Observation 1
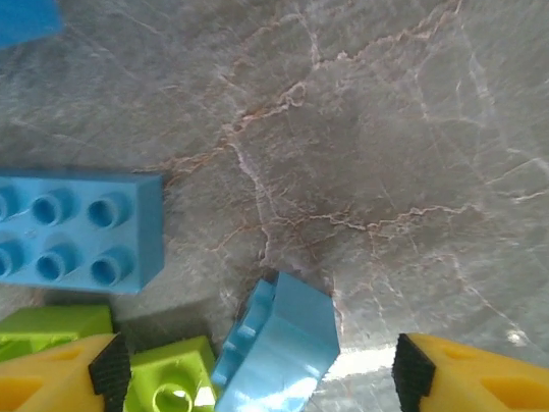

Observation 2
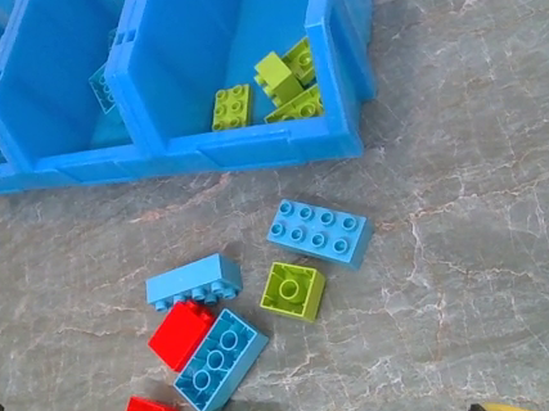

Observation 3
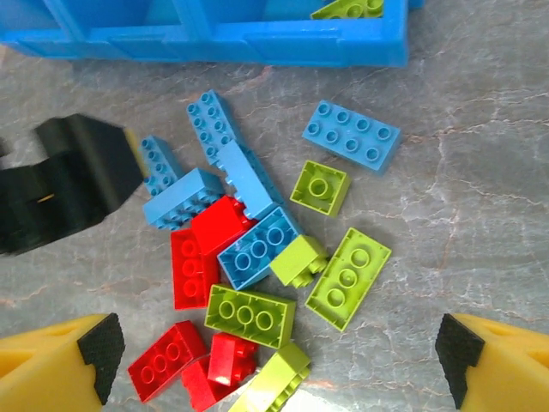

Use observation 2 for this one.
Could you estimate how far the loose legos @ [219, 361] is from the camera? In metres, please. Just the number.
0.335
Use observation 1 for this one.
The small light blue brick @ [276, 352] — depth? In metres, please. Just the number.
0.097
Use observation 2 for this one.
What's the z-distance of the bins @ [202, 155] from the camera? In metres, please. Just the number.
0.370
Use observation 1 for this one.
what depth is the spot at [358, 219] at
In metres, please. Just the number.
0.121
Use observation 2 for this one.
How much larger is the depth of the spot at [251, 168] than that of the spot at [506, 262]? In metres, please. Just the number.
0.079
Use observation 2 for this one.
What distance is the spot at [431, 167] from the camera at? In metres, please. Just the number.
0.343
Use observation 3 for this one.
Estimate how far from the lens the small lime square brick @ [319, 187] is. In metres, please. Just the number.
0.247
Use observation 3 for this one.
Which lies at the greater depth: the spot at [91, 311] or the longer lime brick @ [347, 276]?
spot at [91, 311]
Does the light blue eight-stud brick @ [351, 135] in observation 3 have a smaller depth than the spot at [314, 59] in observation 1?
Nope.
